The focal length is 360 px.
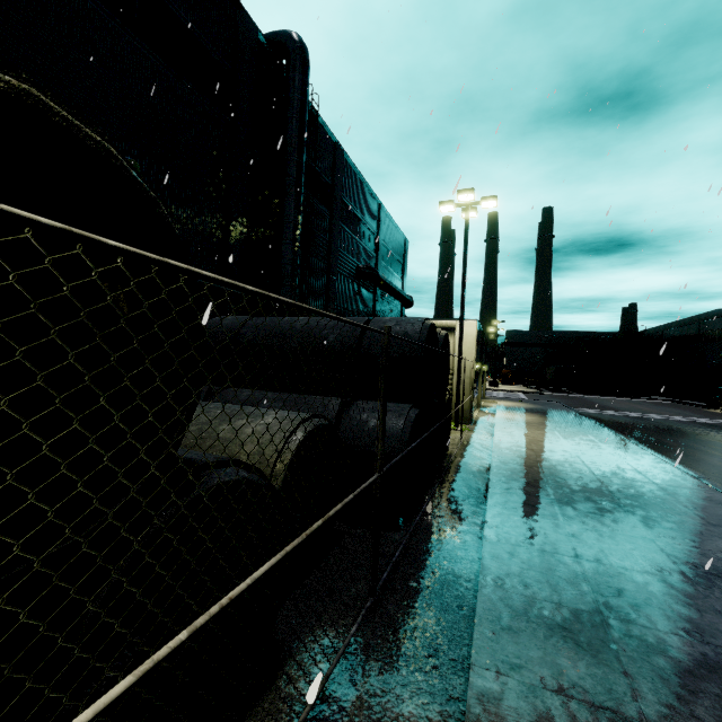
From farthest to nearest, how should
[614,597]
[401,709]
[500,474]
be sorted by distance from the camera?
[500,474]
[614,597]
[401,709]

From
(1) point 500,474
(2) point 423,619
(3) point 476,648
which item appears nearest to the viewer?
(3) point 476,648

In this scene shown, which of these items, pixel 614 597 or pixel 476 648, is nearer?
pixel 476 648

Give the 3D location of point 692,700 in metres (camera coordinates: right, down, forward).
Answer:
(2.64, 2.70, 2.88)

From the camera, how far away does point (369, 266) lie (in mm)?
24500

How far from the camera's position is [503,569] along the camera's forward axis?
4.63 m

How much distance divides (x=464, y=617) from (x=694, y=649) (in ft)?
6.89

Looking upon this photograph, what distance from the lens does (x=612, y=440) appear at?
1438cm

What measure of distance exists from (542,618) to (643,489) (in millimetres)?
6493

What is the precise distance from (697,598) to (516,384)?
73.8m

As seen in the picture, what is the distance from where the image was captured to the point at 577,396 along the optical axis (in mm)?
46719

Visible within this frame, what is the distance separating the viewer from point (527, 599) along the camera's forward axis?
4.04 meters

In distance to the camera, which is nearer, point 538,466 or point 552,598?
point 552,598

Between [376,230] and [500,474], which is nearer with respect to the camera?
[500,474]

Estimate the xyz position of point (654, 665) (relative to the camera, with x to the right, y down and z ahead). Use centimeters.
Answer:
(261, 270, 321)

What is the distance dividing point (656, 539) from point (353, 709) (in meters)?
5.54

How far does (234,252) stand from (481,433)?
480 inches

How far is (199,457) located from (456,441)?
39.0 ft

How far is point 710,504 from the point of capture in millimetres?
7469

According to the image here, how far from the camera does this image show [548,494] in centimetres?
756

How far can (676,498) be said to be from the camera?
25.5ft

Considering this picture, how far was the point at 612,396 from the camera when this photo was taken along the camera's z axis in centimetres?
4919

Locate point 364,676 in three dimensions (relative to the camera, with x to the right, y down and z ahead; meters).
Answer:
(0.03, 2.72, 3.11)
